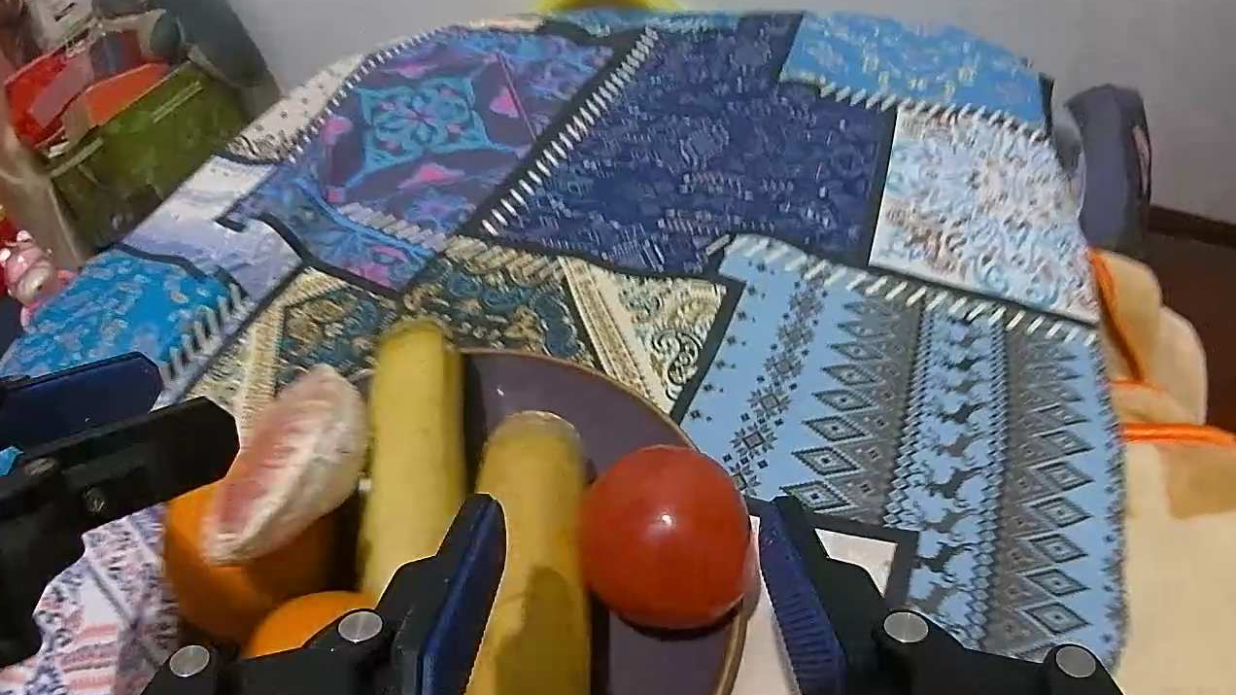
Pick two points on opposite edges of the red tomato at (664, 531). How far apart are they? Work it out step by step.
Actual size ≈ 4.8 cm
Edge pixels: (660, 445), (669, 628)
Size in pixels = √((669 − 660)² + (628 − 445)²) = 183 px
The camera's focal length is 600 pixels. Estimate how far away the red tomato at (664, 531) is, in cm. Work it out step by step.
Distance from the camera = focal length × actual size / size in pixels = 600 × 4.8 / 183 = 15.7 cm
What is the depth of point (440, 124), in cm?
38.1
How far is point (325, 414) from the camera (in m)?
0.165
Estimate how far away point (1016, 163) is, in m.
0.281
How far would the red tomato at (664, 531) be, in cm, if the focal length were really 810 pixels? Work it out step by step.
Distance from the camera = focal length × actual size / size in pixels = 810 × 4.8 / 183 = 21.2 cm
